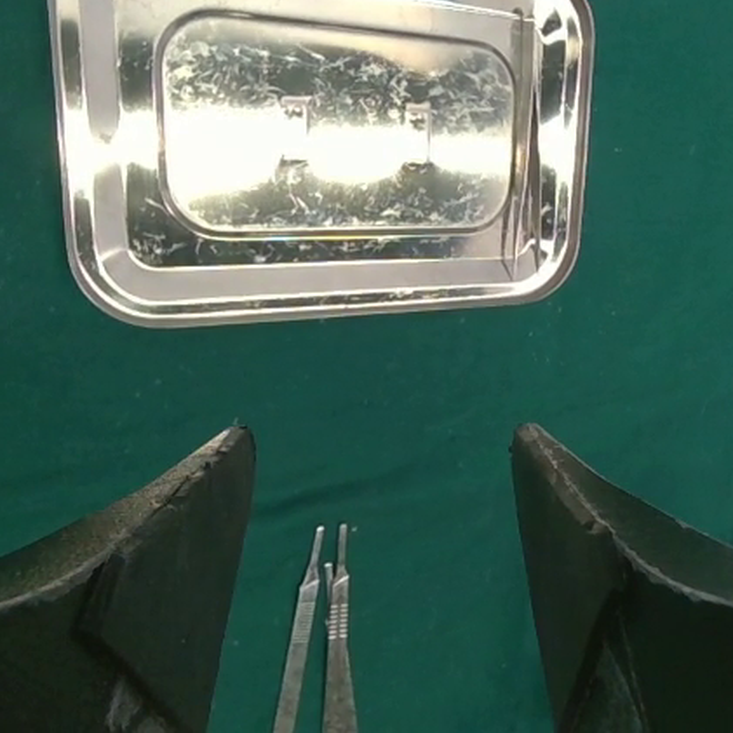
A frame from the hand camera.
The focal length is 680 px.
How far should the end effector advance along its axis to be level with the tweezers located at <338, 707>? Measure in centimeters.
I'd say 0.7cm.

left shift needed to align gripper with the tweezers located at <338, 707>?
Yes

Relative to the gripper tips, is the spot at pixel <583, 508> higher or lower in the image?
In the image, the spot at pixel <583, 508> appears lower than the gripper tips.

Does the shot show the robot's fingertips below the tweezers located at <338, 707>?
No.

